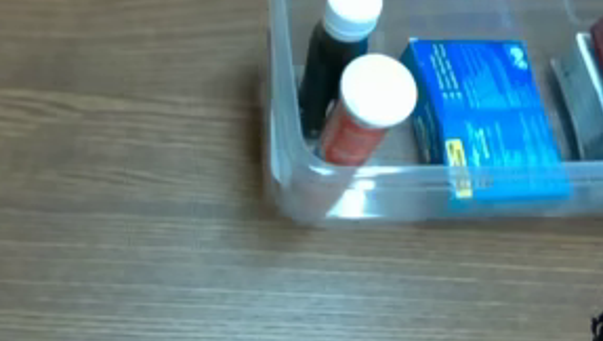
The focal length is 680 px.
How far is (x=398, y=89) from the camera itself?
0.980 feet

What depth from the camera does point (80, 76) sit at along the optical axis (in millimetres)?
421

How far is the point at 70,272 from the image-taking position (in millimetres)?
375

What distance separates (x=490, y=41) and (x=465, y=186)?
129mm

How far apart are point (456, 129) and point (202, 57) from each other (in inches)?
6.64

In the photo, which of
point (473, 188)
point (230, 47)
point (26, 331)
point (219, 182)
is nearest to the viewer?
point (26, 331)

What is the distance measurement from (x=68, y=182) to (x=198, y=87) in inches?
3.99

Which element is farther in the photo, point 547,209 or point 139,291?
point 547,209

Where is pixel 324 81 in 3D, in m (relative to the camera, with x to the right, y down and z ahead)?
(0.013, -0.051, 0.383)

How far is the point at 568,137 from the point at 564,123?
0.037ft

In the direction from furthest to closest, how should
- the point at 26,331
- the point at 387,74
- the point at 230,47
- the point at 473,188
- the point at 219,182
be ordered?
the point at 230,47 → the point at 219,182 → the point at 473,188 → the point at 26,331 → the point at 387,74

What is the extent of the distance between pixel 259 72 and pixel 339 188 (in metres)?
0.145

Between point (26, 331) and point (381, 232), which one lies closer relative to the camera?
point (26, 331)

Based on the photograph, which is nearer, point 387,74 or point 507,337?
point 387,74

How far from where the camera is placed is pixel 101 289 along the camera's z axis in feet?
1.231

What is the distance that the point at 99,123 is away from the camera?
1.351ft

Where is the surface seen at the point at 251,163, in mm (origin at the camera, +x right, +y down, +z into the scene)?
(-31, -5, 423)

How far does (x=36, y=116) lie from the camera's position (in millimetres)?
405

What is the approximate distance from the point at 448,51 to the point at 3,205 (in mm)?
290

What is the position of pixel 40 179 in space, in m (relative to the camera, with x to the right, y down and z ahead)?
(-0.151, 0.005, 0.391)

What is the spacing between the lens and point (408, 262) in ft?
1.379

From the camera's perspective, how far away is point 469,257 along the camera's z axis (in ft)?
1.412

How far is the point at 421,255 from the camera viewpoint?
42.4cm
